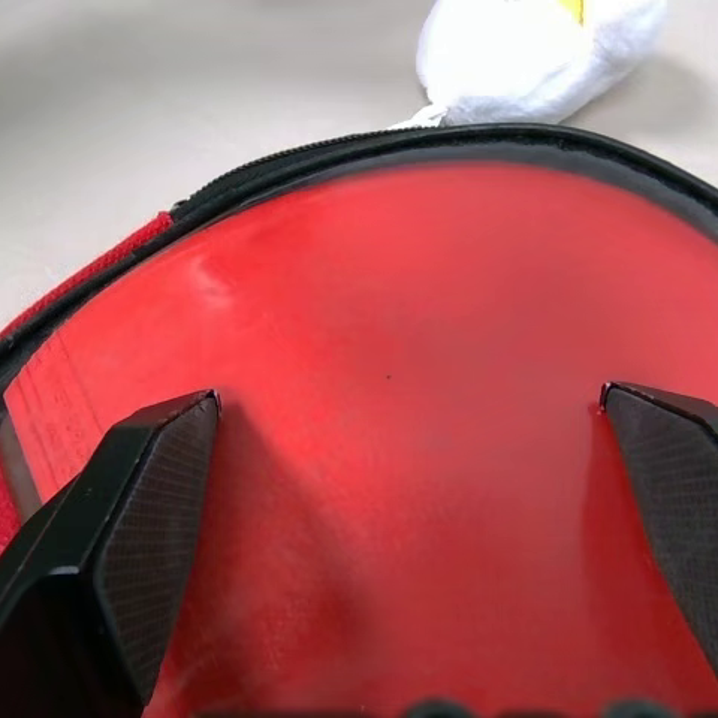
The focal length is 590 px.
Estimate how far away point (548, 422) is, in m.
0.10
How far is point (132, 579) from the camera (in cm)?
6.5
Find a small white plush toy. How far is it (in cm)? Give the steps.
Location: (497, 60)
Endpoints: (418, 63), (636, 63)
Size in pixels = 636 - 418 = 218 px
True size ≈ 5.9 cm
Distance = focal length * true size / size in pixels = 590 * 5.9 / 218 = 16.0 cm
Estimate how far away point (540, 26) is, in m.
0.15
